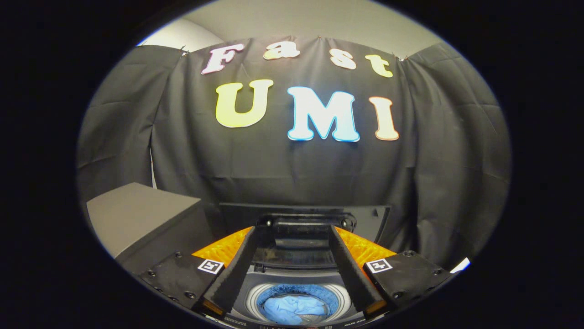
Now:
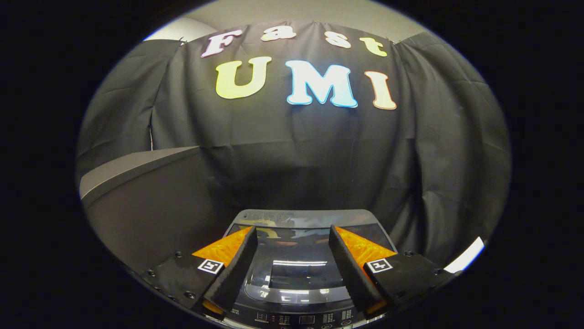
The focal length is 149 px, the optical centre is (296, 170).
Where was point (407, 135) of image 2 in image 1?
[407, 164]
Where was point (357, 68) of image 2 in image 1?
[361, 93]
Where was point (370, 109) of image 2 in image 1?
[372, 142]
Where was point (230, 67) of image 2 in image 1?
[230, 90]
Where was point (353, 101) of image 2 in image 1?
[355, 134]
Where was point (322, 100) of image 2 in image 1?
[323, 135]
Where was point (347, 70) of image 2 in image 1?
[351, 98]
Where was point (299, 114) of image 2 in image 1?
[300, 149]
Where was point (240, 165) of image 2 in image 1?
[240, 196]
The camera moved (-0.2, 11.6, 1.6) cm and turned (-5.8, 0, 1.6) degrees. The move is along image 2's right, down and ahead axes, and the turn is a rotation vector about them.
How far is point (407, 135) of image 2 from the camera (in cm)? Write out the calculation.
Match in image 1: (407, 164)
Lens distortion: too large to triangulate
Estimated depth ≈ 69.1 cm
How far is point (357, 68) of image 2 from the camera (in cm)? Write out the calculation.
Match in image 1: (361, 93)
Lens distortion: too large to triangulate
Estimated depth ≈ 59.8 cm
